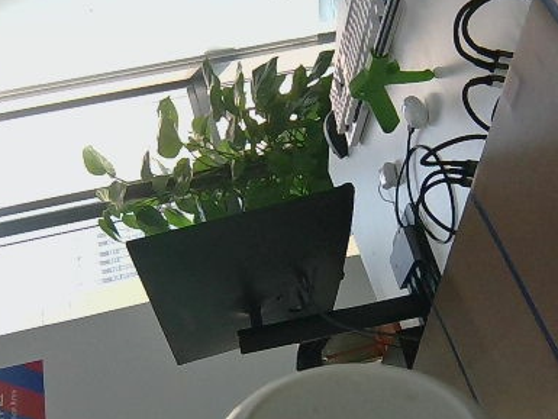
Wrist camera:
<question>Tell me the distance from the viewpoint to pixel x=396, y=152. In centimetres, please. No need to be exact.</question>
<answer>115 centimetres</answer>
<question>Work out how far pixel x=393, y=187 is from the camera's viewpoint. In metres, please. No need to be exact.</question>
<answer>1.20 metres</answer>
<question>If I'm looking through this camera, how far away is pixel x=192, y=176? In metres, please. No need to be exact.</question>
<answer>3.01 metres</answer>
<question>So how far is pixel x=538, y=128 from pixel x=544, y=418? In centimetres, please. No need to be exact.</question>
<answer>28 centimetres</answer>
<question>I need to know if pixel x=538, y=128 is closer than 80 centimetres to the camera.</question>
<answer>Yes</answer>
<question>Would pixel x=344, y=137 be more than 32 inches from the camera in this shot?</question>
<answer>Yes</answer>
